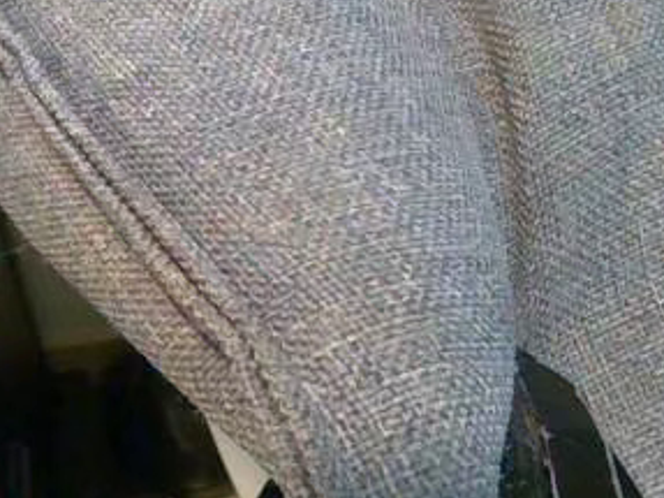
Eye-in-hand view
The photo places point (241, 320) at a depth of 79 mm.
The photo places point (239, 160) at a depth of 90 mm.
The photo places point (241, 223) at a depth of 86 mm.
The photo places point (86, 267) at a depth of 91 mm.
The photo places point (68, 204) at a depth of 94 mm.
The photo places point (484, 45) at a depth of 122 mm.
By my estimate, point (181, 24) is 103 mm from the camera.
